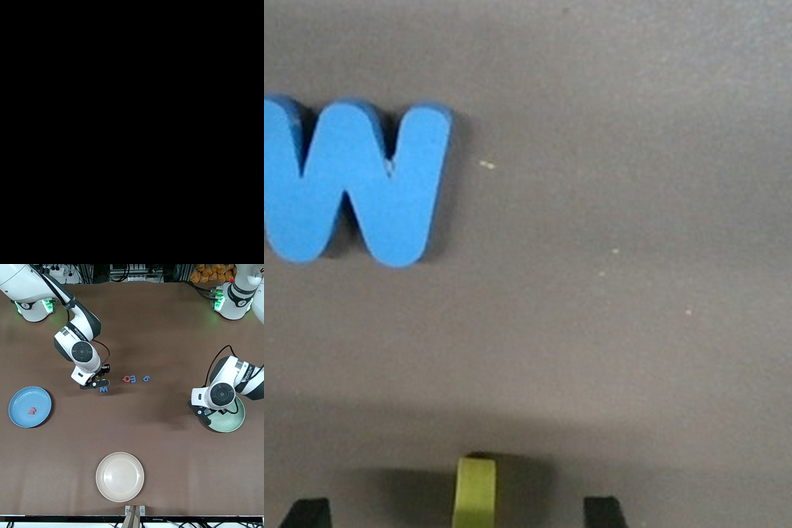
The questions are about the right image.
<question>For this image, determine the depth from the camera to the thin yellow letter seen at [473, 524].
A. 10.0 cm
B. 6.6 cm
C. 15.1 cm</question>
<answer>C</answer>
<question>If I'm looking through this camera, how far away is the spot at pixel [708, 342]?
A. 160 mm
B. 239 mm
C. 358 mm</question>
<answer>A</answer>
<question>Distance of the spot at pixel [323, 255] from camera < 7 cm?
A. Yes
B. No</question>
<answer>B</answer>
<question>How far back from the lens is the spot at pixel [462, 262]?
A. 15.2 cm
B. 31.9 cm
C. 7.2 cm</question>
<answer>A</answer>
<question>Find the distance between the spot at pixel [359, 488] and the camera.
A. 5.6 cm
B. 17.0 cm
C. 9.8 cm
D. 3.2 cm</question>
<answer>B</answer>
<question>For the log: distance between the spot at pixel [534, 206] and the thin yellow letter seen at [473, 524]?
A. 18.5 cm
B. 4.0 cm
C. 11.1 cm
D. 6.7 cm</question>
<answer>D</answer>
